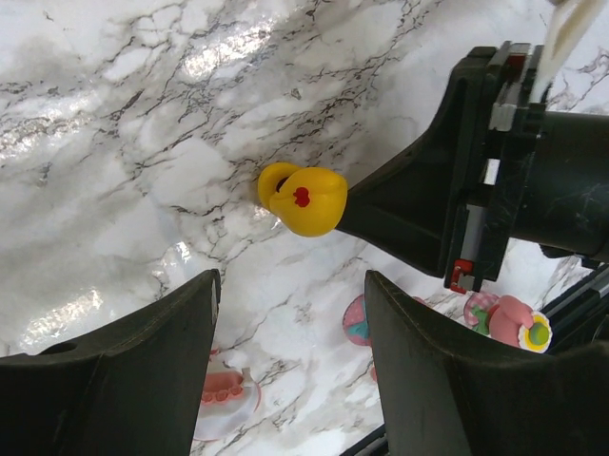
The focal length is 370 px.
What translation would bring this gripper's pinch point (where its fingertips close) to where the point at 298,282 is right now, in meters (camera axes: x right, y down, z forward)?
(0.001, 0.014, 0.098)

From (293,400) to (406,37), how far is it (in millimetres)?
259

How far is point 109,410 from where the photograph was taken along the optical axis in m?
0.07

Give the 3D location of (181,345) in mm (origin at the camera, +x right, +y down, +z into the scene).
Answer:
(-35, 32, 105)

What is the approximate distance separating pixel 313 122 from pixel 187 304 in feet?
0.48

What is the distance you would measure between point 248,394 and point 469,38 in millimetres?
263

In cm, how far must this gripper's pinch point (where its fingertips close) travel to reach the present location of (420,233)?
7.9

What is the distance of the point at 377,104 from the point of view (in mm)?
235

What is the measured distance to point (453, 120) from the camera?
152 mm

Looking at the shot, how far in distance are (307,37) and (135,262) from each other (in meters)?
0.16

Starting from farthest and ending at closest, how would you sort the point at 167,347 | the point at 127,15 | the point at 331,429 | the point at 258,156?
the point at 331,429
the point at 258,156
the point at 127,15
the point at 167,347

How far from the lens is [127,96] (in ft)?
0.59

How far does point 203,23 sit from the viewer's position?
0.18 metres

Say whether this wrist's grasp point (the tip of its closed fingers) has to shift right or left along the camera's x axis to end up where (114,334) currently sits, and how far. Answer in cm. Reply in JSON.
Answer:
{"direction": "left", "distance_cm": 3.8}

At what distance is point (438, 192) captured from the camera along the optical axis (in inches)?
6.86

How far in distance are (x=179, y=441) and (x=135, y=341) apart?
0.135 ft

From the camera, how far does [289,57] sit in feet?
0.67

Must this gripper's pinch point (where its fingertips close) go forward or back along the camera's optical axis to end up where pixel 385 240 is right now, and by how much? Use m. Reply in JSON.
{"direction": "forward", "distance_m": 0.058}

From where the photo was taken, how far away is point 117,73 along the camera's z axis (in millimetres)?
176

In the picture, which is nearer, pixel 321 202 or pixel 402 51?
pixel 321 202

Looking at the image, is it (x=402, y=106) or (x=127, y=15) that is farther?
(x=402, y=106)

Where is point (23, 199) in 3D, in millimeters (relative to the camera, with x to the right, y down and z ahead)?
(-134, -15, 174)

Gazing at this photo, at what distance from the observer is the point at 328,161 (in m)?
0.23

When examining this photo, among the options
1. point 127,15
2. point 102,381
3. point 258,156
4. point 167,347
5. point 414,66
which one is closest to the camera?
point 102,381

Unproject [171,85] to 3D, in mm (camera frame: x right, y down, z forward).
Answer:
(-68, -74, 186)

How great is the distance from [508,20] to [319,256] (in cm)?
21.2
